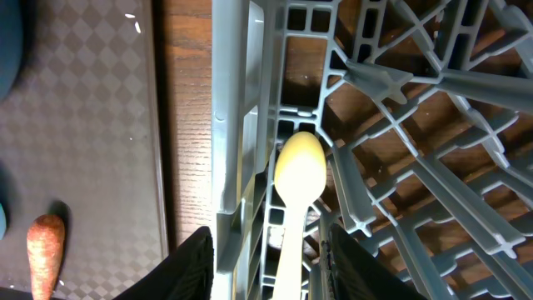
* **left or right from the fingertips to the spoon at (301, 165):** Right
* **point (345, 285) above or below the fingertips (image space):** Below
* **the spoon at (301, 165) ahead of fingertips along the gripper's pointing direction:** 3.1 inches
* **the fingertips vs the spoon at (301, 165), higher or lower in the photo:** Lower
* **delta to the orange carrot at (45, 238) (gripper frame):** Left by 7.6 inches, down by 3.9 inches and forward by 4.3 inches
